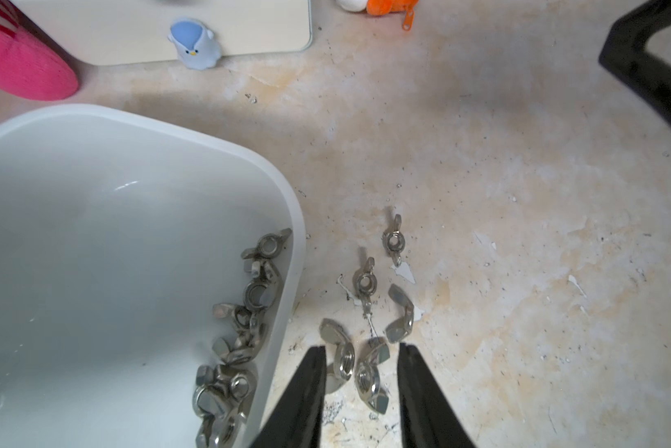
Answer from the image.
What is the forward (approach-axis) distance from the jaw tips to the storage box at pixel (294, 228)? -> 5.6 centimeters
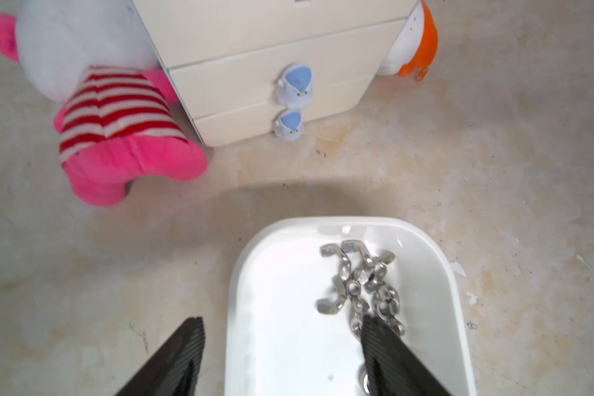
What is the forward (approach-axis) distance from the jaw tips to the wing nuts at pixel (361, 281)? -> 10.8 centimeters
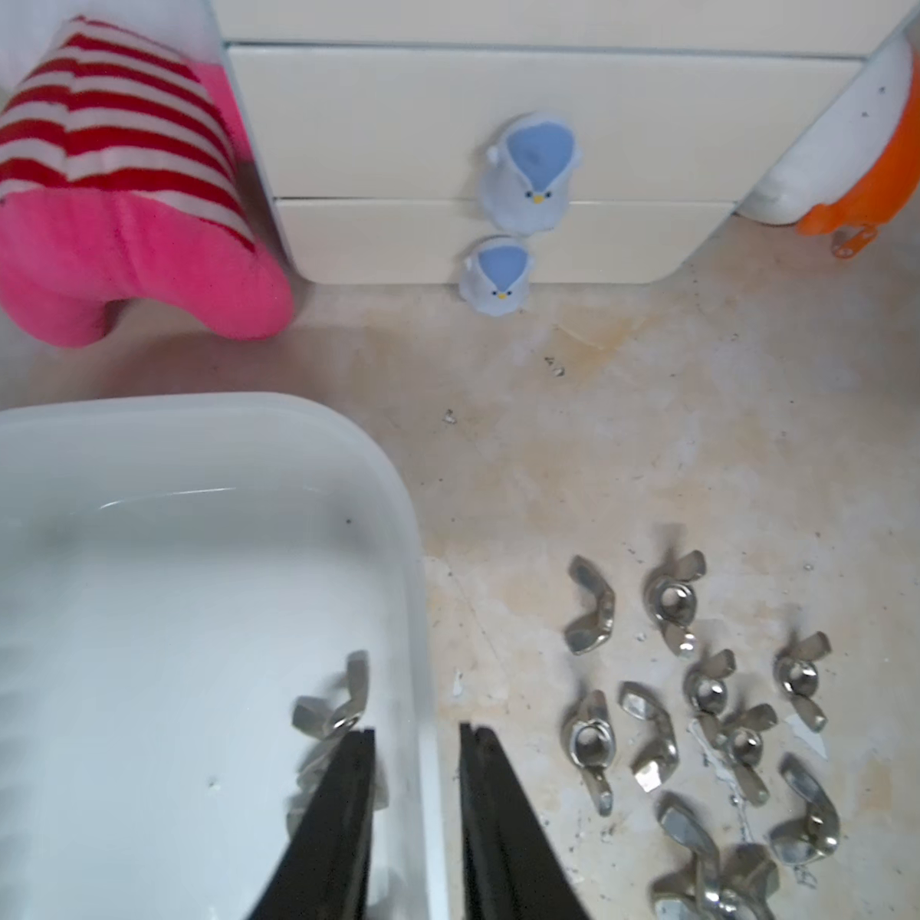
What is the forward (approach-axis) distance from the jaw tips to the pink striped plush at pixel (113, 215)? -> 11.5 centimeters
